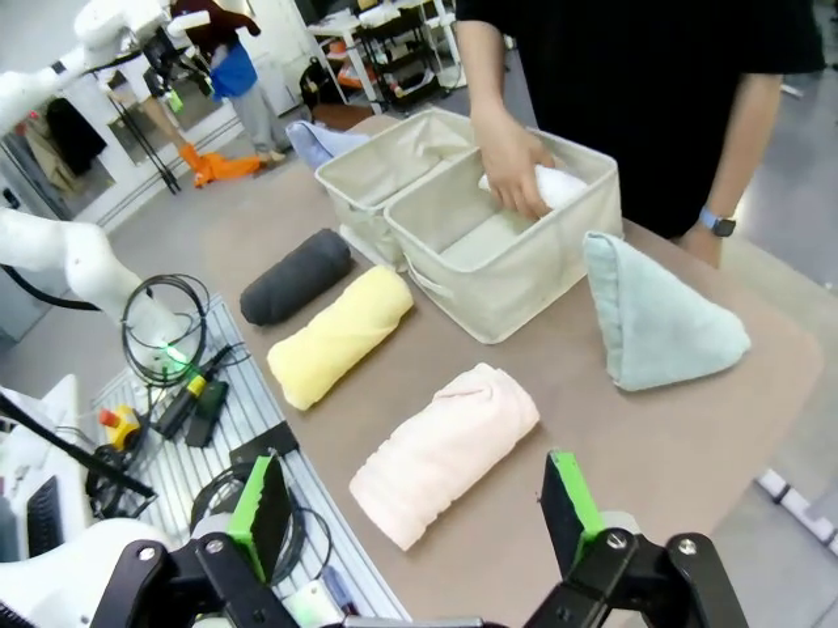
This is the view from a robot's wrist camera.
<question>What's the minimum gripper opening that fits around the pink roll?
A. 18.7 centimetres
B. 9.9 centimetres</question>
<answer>B</answer>
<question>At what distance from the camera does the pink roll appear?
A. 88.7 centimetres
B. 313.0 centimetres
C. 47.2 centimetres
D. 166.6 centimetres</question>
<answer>C</answer>
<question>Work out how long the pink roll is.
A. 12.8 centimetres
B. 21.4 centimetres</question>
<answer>B</answer>
